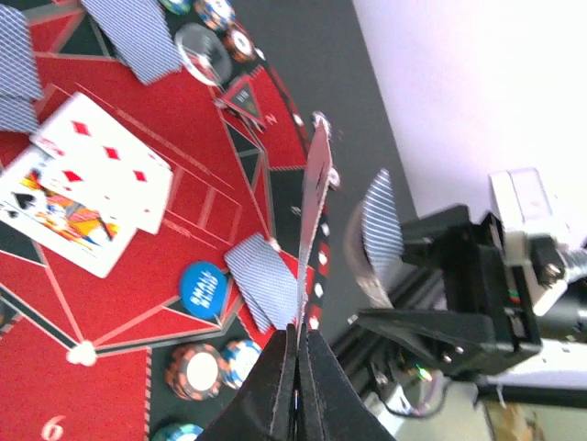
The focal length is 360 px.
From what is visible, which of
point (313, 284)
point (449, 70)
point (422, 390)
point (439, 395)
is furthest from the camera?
point (449, 70)

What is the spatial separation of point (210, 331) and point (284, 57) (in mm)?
377

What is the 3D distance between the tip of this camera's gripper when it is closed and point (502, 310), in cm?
16.9

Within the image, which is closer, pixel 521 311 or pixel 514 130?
pixel 521 311

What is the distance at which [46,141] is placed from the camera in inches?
9.43

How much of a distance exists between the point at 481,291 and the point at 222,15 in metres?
0.370

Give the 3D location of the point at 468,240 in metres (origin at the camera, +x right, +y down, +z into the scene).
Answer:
(0.126, 0.013, 0.261)

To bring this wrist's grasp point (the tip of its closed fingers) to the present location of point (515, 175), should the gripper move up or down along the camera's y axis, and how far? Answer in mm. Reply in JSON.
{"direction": "up", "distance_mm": 59}

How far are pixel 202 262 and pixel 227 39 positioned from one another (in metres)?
0.253

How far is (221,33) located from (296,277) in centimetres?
28.8

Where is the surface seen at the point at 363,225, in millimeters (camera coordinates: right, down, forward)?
(38, 1, 199)

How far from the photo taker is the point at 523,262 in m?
0.192

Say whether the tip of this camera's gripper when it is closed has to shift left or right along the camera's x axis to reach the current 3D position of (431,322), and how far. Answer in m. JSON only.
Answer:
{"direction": "right", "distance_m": 0.082}

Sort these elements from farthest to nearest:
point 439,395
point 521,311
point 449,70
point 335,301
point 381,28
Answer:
point 381,28 → point 449,70 → point 439,395 → point 335,301 → point 521,311

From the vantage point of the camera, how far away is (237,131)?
39.1 cm

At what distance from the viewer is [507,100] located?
0.669 metres

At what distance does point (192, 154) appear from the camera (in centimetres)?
33.8

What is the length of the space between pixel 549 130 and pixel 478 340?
2.000ft

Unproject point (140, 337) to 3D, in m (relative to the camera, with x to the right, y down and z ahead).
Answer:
(-0.114, 0.085, 0.265)

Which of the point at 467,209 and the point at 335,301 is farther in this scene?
the point at 335,301

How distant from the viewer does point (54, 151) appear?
0.242m

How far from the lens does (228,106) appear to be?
386 millimetres

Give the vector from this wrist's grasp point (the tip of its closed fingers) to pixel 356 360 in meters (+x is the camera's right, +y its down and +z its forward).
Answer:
(0.079, 0.145, 0.370)

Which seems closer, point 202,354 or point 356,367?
point 202,354

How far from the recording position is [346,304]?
0.482 m

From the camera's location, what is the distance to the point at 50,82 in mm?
255

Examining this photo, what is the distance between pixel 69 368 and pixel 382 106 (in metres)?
0.689
